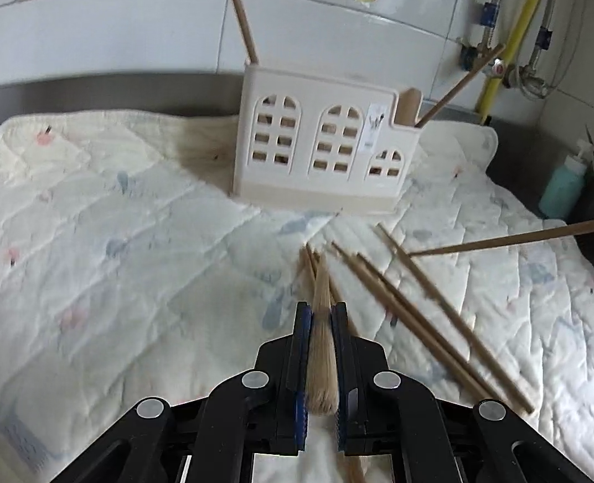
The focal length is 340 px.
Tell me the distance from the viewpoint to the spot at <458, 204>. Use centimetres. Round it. 44 cm.
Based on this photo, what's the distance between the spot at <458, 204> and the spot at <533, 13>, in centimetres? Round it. 38 cm.
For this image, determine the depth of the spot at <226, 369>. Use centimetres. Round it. 20 cm.
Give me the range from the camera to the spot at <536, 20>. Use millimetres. 390 mm.
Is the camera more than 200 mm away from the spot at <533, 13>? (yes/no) Yes.
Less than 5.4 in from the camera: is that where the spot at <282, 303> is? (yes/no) No.
